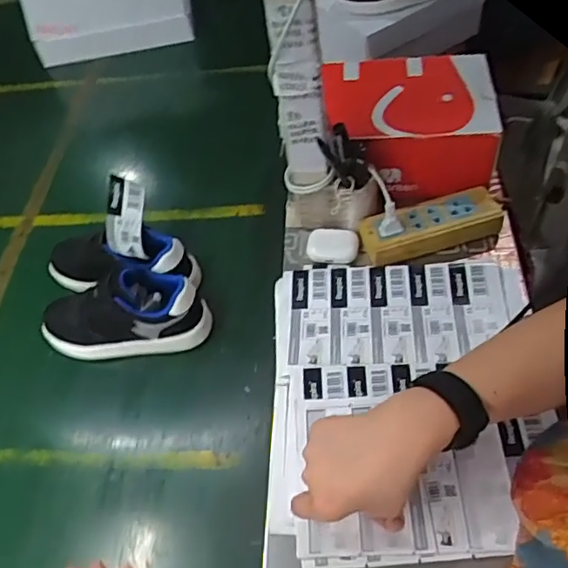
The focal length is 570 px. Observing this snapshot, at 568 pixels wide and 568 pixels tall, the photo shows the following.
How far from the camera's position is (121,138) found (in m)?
1.26

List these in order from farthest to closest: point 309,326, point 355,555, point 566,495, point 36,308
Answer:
1. point 36,308
2. point 309,326
3. point 355,555
4. point 566,495

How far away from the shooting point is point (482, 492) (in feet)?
1.59

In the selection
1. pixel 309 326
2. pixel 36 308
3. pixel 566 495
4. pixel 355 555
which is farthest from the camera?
pixel 36 308

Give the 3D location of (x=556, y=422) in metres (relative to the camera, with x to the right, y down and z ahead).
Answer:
(0.238, 0.121, 0.501)

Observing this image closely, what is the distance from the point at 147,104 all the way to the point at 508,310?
837 mm

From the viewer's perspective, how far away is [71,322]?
2.110 ft

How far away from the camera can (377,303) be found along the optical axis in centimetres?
62.2

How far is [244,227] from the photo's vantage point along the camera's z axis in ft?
2.51

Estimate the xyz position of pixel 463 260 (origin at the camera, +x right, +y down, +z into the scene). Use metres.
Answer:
(0.202, -0.026, 0.644)

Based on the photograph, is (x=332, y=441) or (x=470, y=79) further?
(x=470, y=79)

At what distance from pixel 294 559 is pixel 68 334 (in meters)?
0.35

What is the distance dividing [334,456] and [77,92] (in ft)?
2.95

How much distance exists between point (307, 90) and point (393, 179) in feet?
0.62

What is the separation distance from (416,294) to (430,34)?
46.3 centimetres

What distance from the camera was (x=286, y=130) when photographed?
1.952 feet

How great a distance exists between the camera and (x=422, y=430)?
417mm

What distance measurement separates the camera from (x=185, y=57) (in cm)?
109.4

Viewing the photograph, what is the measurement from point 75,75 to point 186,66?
0.709 feet

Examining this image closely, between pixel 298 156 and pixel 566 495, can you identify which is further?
pixel 298 156

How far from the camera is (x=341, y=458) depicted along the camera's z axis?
42.6 cm

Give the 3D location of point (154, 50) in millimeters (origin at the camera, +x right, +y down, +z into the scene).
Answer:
(-242, -436, 1072)

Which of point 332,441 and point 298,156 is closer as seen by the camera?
point 332,441
